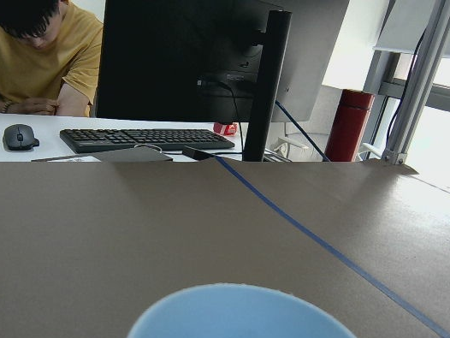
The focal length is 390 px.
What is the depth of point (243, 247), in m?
0.389
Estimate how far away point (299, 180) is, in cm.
61.6
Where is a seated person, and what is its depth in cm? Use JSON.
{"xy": [29, 60], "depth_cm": 119.6}
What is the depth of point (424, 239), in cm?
47.3
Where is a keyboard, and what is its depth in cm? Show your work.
Pixel: (146, 139)
Endpoints: (64, 141), (230, 141)
Span in the image = 230 - 64 = 166 px
Real span ~ 43.5 cm
Depth = focal length * real span / span in the image = 390 * 43.5 / 166 = 102.2 cm
